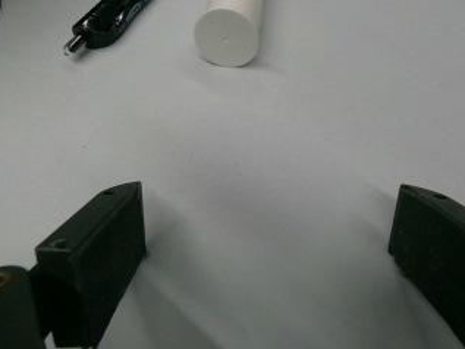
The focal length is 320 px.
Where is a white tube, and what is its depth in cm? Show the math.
Pixel: (228, 25)
Edge pixels: (195, 33), (258, 33)
Apparent size = 258 - 195 = 63 px
Real size ~ 2.5 cm
Depth = focal length * real size / apparent size = 320 * 2.5 / 63 = 12.7 cm
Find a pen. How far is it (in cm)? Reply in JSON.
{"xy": [99, 28], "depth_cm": 14.2}
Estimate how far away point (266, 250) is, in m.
0.092
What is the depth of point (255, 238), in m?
0.094
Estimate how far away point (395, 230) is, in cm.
8.7
